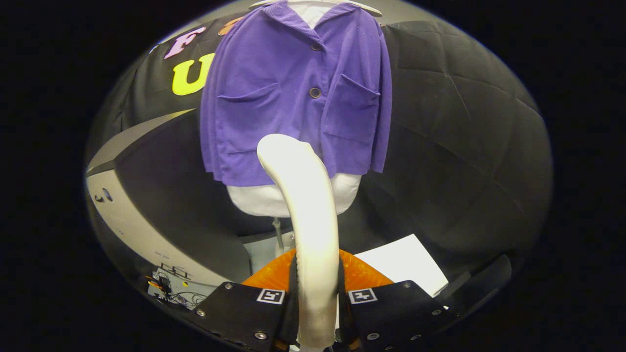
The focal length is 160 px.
Between the surface at 427,198 and the surface at 417,196, the distance is 3.9 cm.
Seen from the camera, the surface at 431,164 lies at a depth of 40.7 cm.
The direct distance between the surface at 274,271 and the surface at 431,164 works out to 51.7 cm.
Measured from the camera, the closer of the surface at 417,196 and the surface at 274,271 is the surface at 274,271.
Looking through the camera, the surface at 425,153 is about 41.8 cm away.
Comparing how far the surface at 434,117 and the surface at 427,198 are from the camera, the nearer is the surface at 434,117.
